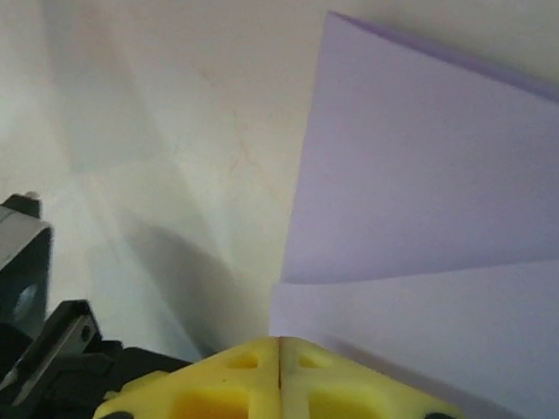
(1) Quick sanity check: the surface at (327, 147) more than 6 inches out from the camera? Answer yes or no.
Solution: No.
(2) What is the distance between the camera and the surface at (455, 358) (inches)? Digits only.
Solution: 3.8
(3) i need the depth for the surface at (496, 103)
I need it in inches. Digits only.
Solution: 3.0
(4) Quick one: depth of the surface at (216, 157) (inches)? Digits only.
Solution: 5.7
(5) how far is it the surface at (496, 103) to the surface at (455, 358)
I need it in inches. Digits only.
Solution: 2.0
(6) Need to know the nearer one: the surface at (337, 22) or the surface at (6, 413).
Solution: surface at (337, 22)
